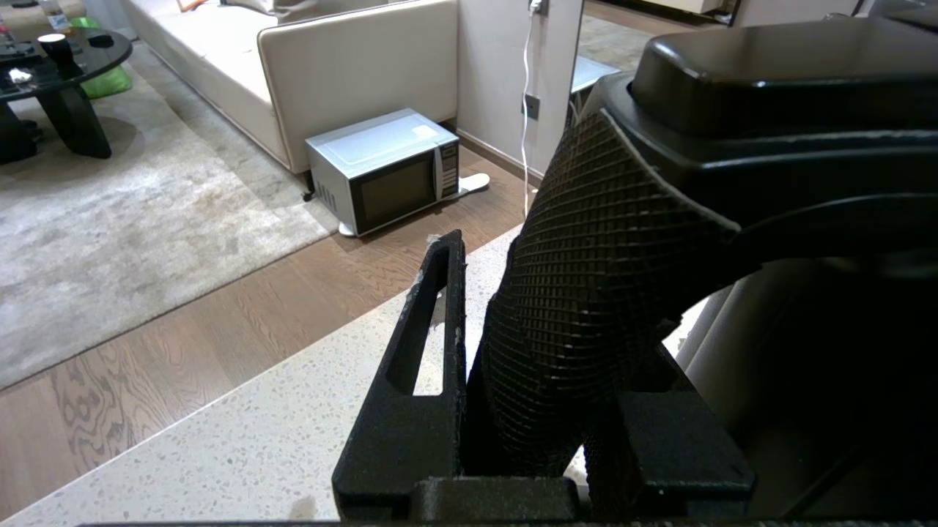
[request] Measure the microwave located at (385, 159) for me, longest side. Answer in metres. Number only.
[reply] 0.56
